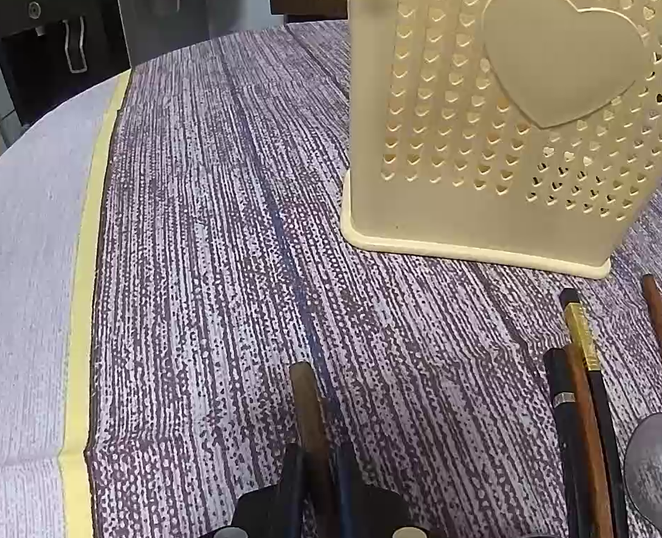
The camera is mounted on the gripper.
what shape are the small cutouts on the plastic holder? Little hearts, in rows
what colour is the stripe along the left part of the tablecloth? Yellow
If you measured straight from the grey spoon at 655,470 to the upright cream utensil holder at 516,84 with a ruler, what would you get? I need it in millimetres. 139
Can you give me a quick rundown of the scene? The gripper is over a cloth-covered table, with a brown stick between its jaws. A perforated plastic holder stands at the upper right. More thin sticks and part of a rounded grey object lie along the right side.
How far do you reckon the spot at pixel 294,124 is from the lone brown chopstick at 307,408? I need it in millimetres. 184
